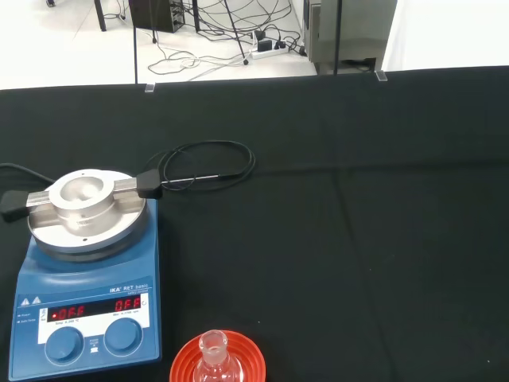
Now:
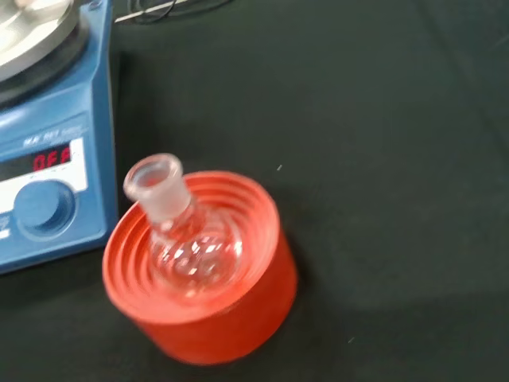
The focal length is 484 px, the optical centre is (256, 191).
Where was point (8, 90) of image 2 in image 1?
[101, 252]
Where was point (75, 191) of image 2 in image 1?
[142, 327]
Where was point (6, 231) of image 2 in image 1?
[96, 348]
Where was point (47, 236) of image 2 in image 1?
[122, 354]
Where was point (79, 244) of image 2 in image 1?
[141, 361]
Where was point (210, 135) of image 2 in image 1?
[216, 292]
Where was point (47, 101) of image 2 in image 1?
[125, 264]
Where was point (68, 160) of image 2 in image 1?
[139, 306]
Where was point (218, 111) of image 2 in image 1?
[221, 275]
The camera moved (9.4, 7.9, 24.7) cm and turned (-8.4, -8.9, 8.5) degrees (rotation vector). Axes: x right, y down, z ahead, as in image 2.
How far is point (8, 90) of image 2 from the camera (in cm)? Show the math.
In image 1: (101, 252)
Lens distortion: small
Corrected for the turn = (101, 252) rotated by (8.4, 8.9, -8.5) degrees = (187, 196)
Disparity in x = 187 - 8 = 179 px
Pixels from centre = 187 - 256 = -69 px
Depth = (focal length * move right - pixels from centre * move ahead) / disparity = (484 * 9.4 - (-69) * 24.7) / 179 = (4549.6 - (-1704.3)) / 179 = 6253.9 / 179 = 34.9 cm
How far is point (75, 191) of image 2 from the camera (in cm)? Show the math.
In image 1: (142, 327)
Lens distortion: small
Corrected for the turn = (142, 327) rotated by (8.4, 8.9, -8.5) degrees = (236, 260)
Disparity in x = 236 - 75 = 161 px
Pixels from centre = 236 - 256 = -20 px
Depth = (focal length * move right - pixels from centre * move ahead) / disparity = (484 * 9.4 - (-20) * 24.7) / 161 = (4549.6 - (-494)) / 161 = 5043.6 / 161 = 31.3 cm
